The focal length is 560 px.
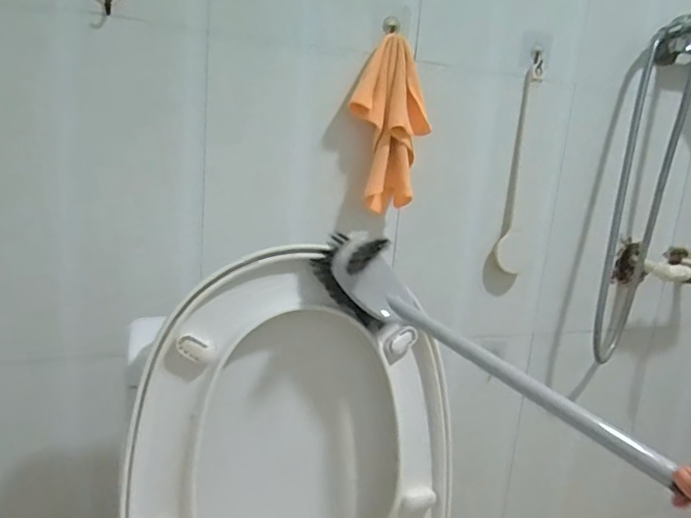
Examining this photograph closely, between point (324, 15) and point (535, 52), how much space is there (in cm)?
34.5

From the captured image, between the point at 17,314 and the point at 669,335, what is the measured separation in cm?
112.9

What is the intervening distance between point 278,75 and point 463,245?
39.5cm

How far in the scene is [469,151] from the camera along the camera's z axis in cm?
89.0

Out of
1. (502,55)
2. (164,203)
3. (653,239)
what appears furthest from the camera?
(653,239)

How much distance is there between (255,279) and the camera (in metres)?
0.554

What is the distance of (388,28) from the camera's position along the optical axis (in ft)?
2.665

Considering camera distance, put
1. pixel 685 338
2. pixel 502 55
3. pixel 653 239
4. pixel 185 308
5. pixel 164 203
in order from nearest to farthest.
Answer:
pixel 185 308, pixel 164 203, pixel 502 55, pixel 653 239, pixel 685 338

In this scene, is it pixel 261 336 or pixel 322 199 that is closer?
pixel 261 336

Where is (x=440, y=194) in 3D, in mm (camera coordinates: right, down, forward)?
(153, -103, 903)

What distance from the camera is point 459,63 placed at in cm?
85.4

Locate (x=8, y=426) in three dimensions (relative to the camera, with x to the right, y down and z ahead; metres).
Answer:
(-0.451, 0.224, 0.772)

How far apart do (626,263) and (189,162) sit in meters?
0.783

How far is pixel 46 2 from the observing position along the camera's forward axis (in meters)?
0.679

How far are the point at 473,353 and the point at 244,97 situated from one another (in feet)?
1.559

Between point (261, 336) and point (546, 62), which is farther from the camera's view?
point (546, 62)

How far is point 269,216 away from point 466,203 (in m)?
0.320

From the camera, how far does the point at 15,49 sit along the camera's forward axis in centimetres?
68.5

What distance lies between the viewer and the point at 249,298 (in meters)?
0.552

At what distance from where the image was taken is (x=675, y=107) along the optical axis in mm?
941

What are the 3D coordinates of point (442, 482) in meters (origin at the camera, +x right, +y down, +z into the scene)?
(0.107, 0.246, 0.619)

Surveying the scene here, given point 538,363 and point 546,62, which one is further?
point 538,363

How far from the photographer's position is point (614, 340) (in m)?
1.041
